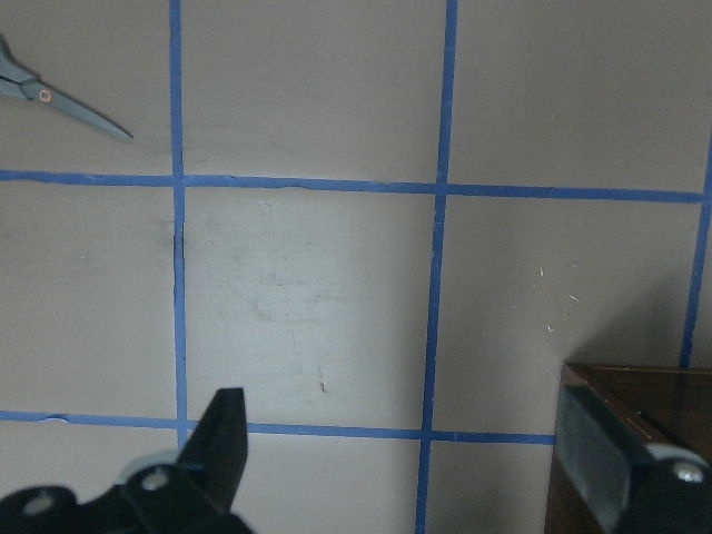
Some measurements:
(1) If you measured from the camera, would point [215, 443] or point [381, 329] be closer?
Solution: point [215, 443]
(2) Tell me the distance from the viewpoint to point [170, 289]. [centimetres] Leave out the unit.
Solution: 49.0
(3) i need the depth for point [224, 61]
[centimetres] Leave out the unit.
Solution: 45.7
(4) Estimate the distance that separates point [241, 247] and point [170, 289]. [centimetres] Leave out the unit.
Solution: 8.0
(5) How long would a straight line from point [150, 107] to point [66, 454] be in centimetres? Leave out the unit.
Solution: 35.3
